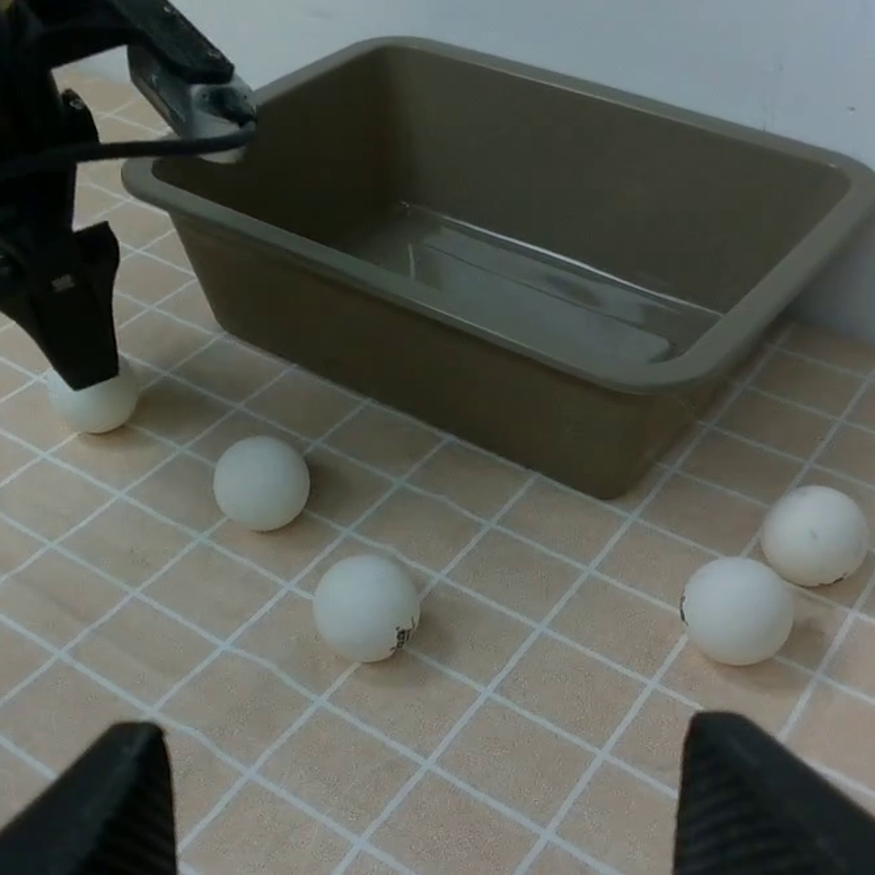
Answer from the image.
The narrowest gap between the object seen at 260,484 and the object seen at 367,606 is 5.4 centimeters.
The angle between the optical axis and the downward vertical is 51°.
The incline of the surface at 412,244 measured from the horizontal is 1°.
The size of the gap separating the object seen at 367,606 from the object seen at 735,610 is 9.7 centimeters.
